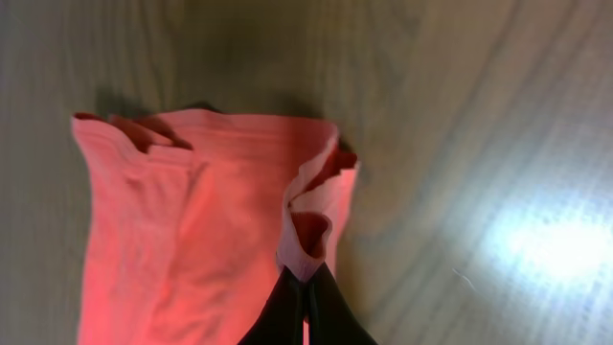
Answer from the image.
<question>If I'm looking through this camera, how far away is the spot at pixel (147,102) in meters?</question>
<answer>0.27</answer>
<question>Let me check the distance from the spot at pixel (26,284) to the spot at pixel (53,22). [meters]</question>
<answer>0.30</answer>
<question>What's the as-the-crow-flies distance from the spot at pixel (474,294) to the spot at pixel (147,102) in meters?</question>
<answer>0.31</answer>
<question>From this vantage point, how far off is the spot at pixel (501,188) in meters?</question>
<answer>0.21</answer>
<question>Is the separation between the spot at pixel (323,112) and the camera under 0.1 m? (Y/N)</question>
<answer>N.</answer>
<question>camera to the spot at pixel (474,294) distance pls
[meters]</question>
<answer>0.23</answer>
